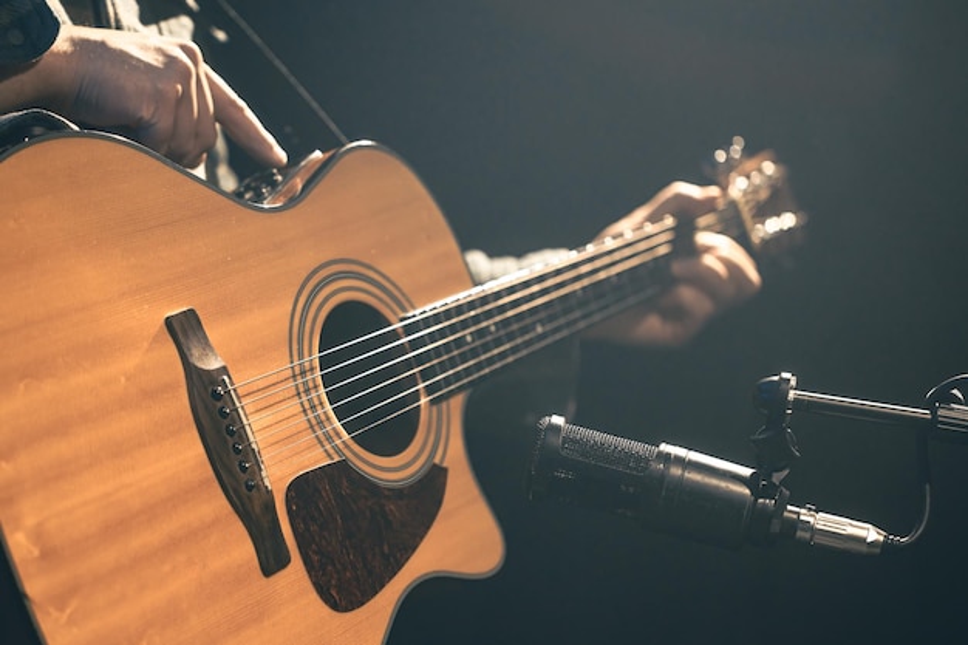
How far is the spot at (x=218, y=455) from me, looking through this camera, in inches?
27.5 inches.

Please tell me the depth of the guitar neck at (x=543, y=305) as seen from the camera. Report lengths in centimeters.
96.0 centimeters.

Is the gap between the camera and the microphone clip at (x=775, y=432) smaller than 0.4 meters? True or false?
False.

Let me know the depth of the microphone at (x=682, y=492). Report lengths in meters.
0.720 meters.

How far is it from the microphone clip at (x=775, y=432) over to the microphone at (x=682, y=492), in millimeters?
64 millimeters.

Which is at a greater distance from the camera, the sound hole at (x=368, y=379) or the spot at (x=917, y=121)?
The spot at (x=917, y=121).

